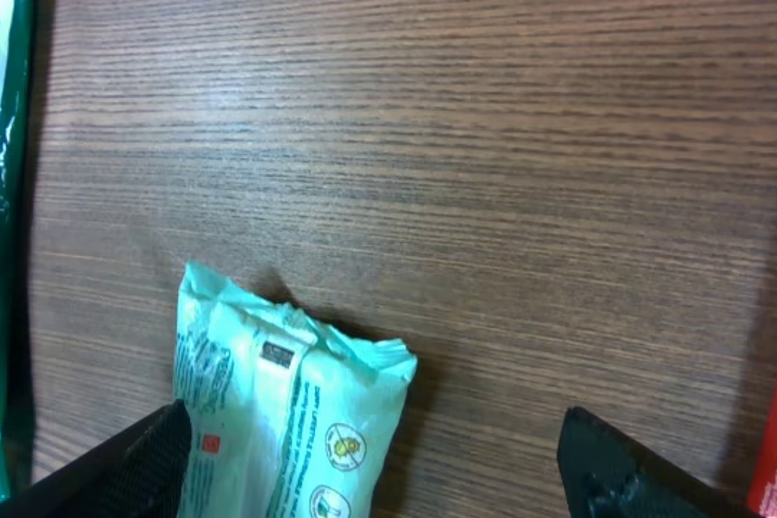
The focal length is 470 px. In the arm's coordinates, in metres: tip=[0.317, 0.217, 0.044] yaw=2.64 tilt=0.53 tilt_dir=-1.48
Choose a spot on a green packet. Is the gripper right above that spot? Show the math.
Green packet: pixel (289, 389)
Going straight down, the gripper lands at: (418, 380)
Offset right in the picture ≈ -0.034 m
Offset up in the picture ≈ -0.001 m
Picture right, in the arm's axes = (cos(yaw), sin(yaw)) = (cos(2.64), sin(2.64)) = (-0.877, 0.481)
Picture up, in the arm's axes = (-sin(yaw), cos(yaw)) = (-0.481, -0.877)
Move = offset right * picture right + offset up * picture up = -0.034 * (-0.877, 0.481) + (-0.001) * (-0.481, -0.877) = (0.030, -0.015) m
Target = tip + move = (0.317, 0.217) + (0.030, -0.015) = (0.347, 0.202) m
Distance to move = sqrt(0.030^2 + (-0.015)^2) = 0.034 m
Lined up (within 0.02 m)? 0.034 >= 0.02, so no
